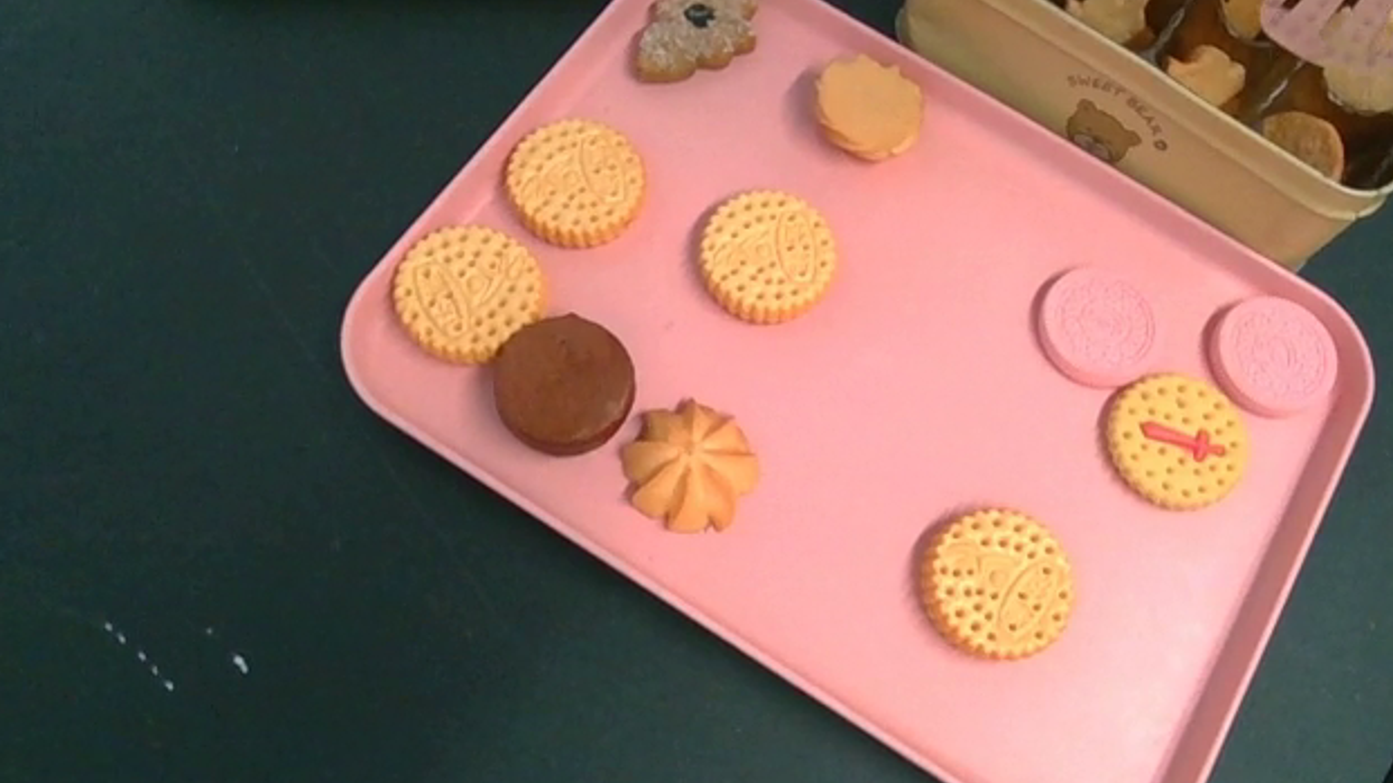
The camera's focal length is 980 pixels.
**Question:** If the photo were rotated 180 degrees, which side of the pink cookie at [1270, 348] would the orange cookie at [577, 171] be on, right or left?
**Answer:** right

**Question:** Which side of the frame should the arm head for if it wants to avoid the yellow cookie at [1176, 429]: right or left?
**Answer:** left

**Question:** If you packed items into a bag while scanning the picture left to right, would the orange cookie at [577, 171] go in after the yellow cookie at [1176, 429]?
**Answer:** no

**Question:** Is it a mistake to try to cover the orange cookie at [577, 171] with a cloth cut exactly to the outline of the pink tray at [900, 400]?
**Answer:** no

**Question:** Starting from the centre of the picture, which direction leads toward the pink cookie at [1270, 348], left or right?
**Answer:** right

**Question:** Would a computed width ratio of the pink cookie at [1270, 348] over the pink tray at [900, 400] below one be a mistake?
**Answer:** no

